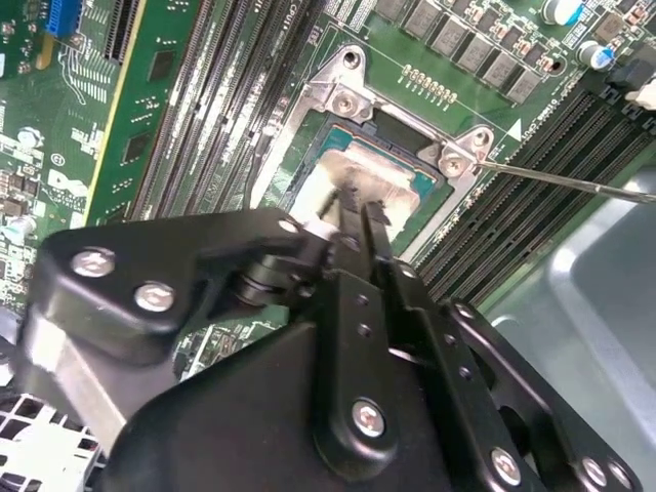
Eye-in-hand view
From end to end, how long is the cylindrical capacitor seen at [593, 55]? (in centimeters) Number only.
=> 1.1
